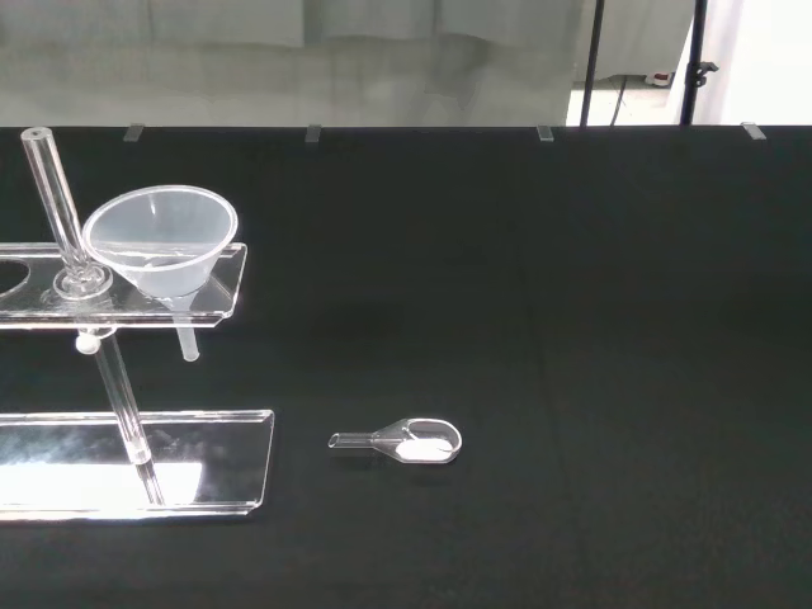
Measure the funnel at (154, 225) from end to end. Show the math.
Physical span ~ 7.4 cm
Opposite edges: (118, 197), (211, 269)
Apparent span = sqrt((211 - 118)**2 + (269 - 197)**2) = 118 px
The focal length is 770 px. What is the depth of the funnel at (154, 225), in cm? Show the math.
Depth = focal length * physical span / apparent span = 770 * 7.4 / 118 = 48.3 cm
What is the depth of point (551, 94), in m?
1.403
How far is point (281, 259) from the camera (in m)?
0.817
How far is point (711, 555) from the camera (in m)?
0.558
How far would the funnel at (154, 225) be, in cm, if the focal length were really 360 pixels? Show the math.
Depth = focal length * physical span / apparent span = 360 * 7.4 / 118 = 22.6 cm
